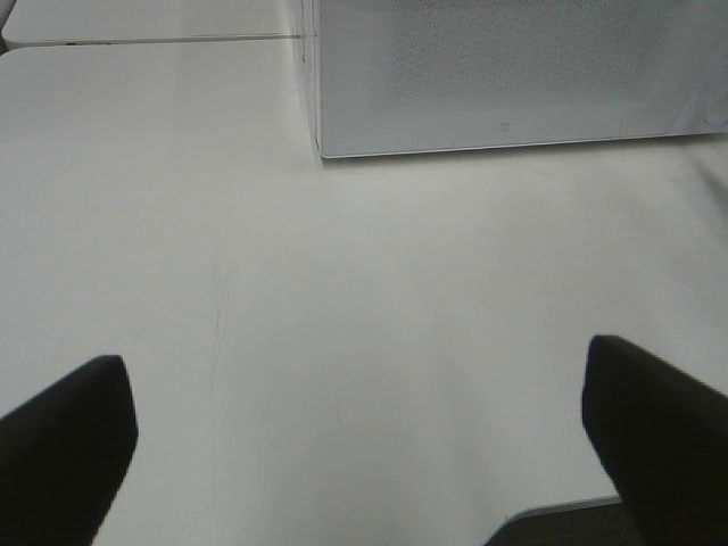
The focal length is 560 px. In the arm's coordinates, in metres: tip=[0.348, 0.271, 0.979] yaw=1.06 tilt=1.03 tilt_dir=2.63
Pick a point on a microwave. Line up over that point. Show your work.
Microwave: at (407, 76)
Spot straight below the gripper: below the picture
Error right in the picture ≈ 0.043 m
Error up in the picture ≈ 0.343 m
Picture right, in the arm's axes = (cos(yaw), sin(yaw)) = (cos(1.06), sin(1.06)) = (0.489, 0.872)
Picture up, in the arm's axes = (-sin(yaw), cos(yaw)) = (-0.872, 0.489)
Move = error right × picture right + error up × picture up = 0.043 × (0.489, 0.872) + 0.343 × (-0.872, 0.489) = (-0.278, 0.205) m
Goal = tip + move = (0.348, 0.271) + (-0.278, 0.205) = (0.070, 0.476) m
Distance to move = √((-0.278)² + 0.205²) = 0.345 m
Lined up already (within 0.02 m)? 0.345 ≥ 0.02, so no
